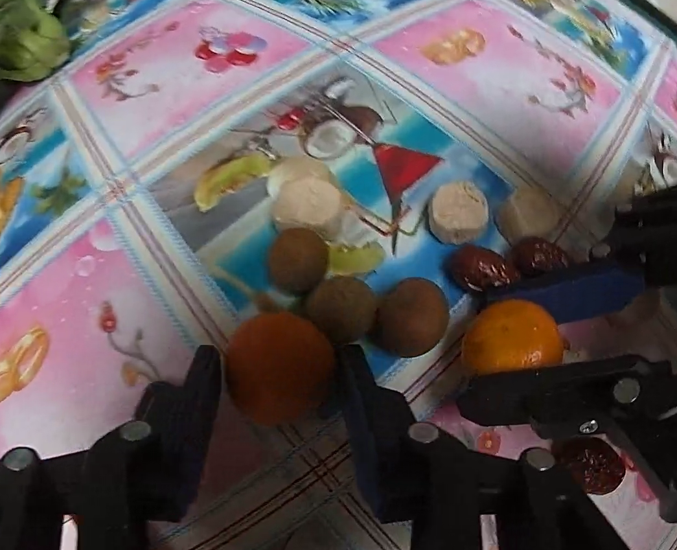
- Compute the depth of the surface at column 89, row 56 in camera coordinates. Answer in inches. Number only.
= 8.5
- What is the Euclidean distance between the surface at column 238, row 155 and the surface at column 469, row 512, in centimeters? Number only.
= 16.0
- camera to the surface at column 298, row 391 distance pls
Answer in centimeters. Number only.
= 10.7
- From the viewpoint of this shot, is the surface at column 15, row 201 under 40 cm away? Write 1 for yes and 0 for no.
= 1
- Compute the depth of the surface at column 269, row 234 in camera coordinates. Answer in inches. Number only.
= 6.0
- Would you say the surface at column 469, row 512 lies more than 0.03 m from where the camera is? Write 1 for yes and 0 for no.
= 1
